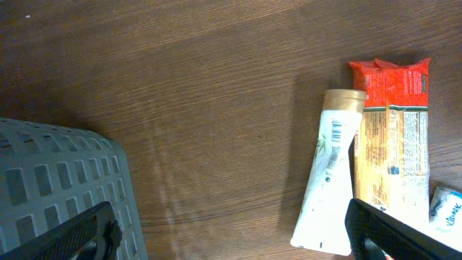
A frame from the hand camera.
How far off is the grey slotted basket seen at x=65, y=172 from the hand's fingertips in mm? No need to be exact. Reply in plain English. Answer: roughly 202 millimeters
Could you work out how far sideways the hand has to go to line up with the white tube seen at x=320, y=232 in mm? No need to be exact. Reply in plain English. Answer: 117 millimeters to the right or so.
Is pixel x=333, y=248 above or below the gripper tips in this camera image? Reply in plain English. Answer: Pixel x=333, y=248 appears below the gripper tips in the camera image.
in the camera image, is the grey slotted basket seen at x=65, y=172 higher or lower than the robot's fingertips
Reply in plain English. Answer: In the camera image, the grey slotted basket seen at x=65, y=172 appears higher than the robot's fingertips.
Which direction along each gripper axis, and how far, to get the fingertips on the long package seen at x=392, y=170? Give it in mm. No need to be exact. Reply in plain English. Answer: The TCP reaches the long package seen at x=392, y=170 after a tool-frame translation of 198 millimeters to the right, 98 millimeters down and 165 millimeters forward.
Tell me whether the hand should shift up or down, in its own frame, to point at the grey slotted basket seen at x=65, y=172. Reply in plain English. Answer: In the gripper frame, the vertical direction toward the grey slotted basket seen at x=65, y=172 is down.
